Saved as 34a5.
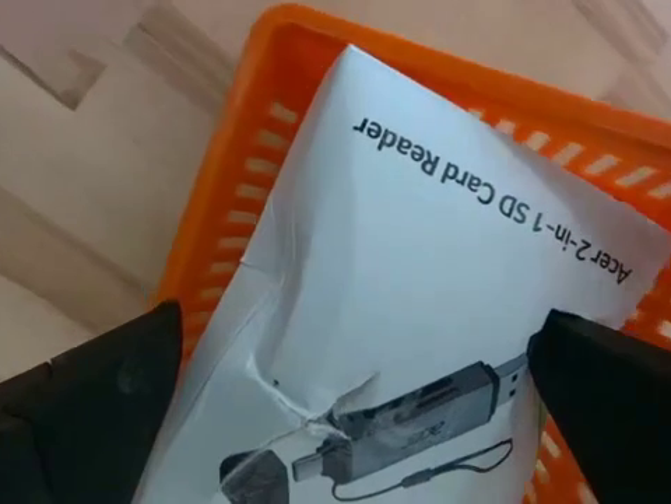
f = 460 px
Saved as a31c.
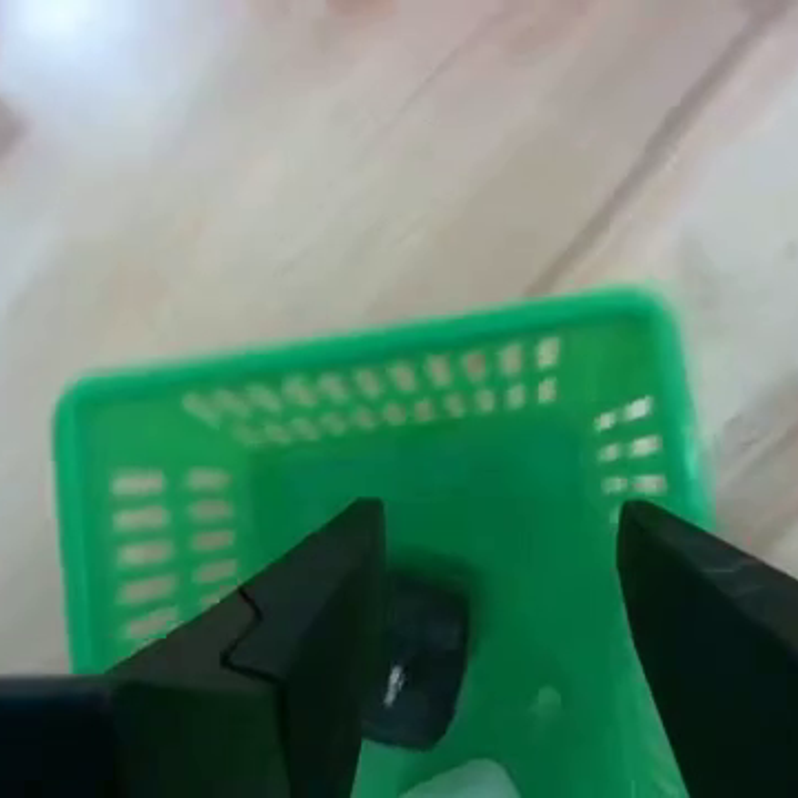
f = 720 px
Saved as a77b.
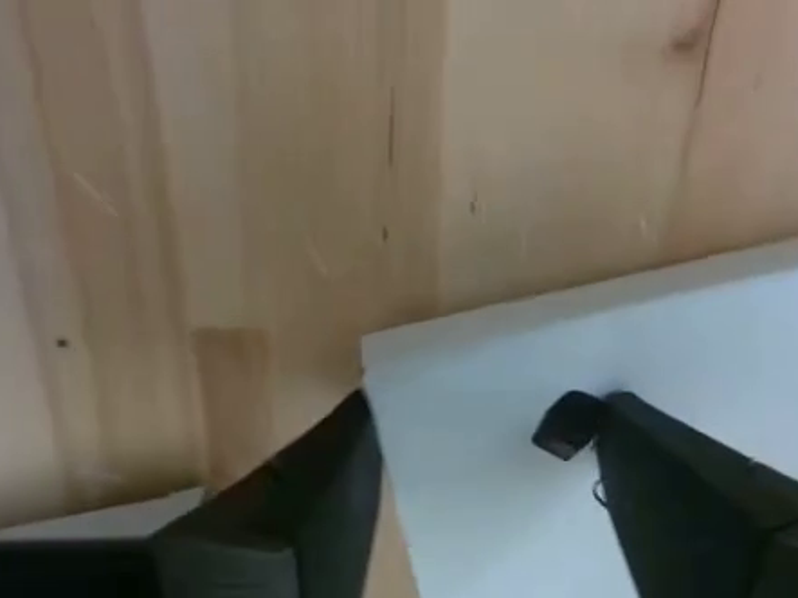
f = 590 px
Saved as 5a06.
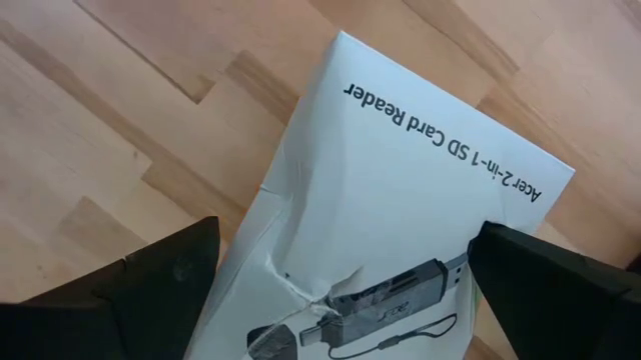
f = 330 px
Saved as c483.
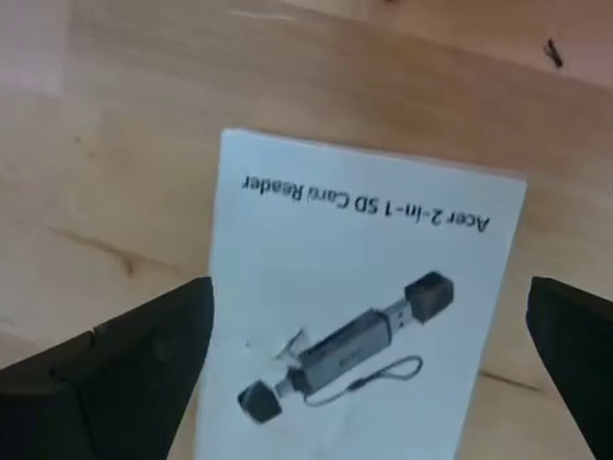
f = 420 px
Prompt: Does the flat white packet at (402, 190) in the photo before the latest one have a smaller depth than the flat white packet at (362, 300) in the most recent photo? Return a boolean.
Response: True

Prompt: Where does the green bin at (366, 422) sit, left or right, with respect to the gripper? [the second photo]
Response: Left.

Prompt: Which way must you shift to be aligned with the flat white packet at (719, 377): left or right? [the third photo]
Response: Right.

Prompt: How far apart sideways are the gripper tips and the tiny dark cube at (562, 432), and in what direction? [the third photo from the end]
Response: Right 0.4 inches.

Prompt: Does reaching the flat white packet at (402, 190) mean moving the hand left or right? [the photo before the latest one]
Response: Right.

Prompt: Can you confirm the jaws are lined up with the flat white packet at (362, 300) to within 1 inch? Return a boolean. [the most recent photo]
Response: True

